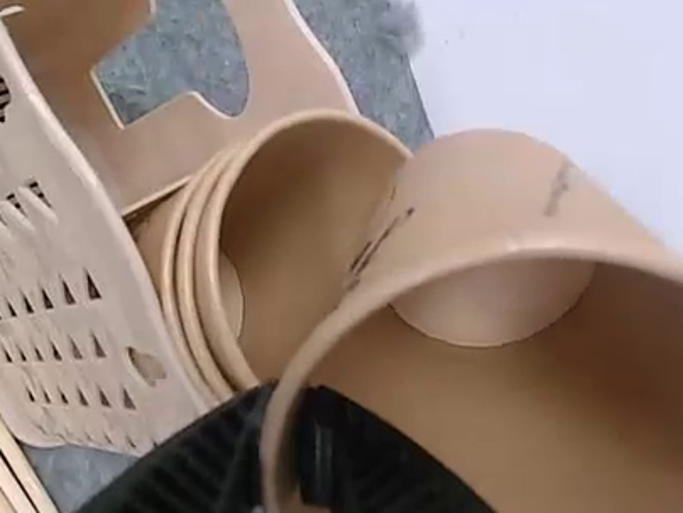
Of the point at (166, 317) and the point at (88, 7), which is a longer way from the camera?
point at (88, 7)
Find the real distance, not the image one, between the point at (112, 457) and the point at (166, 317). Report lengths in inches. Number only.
6.9
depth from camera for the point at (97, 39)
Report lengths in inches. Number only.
10.3
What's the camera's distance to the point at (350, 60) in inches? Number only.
17.1
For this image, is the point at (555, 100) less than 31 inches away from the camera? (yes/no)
yes
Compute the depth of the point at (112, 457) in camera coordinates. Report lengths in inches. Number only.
12.1
